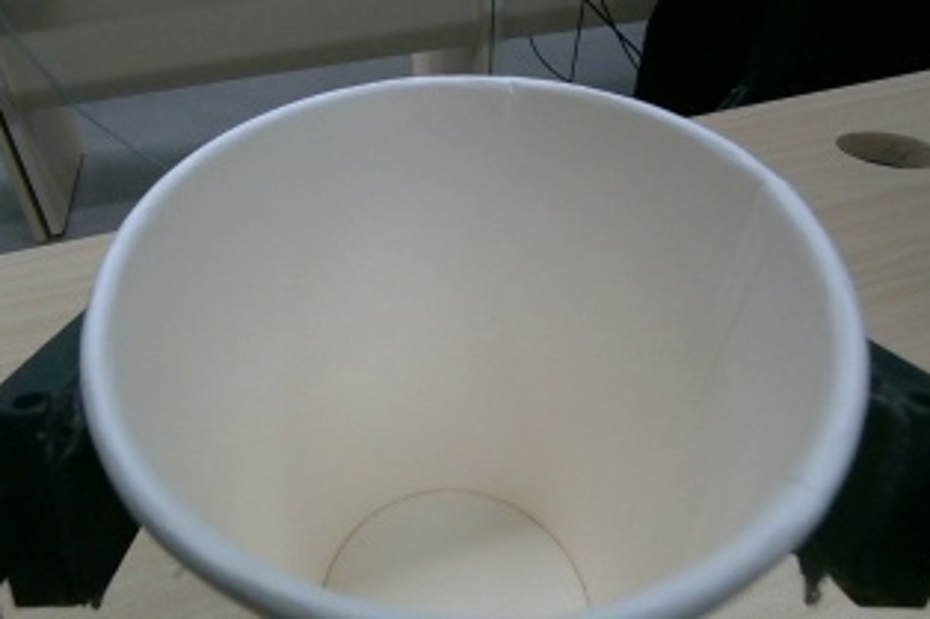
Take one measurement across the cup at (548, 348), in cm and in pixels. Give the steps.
Actual span ~ 7.9 cm
Endpoints: (81, 348), (863, 348)
Span in pixels = 863 - 81 = 782 px
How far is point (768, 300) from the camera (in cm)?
7.6
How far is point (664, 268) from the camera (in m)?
0.093
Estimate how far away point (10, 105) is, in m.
1.511
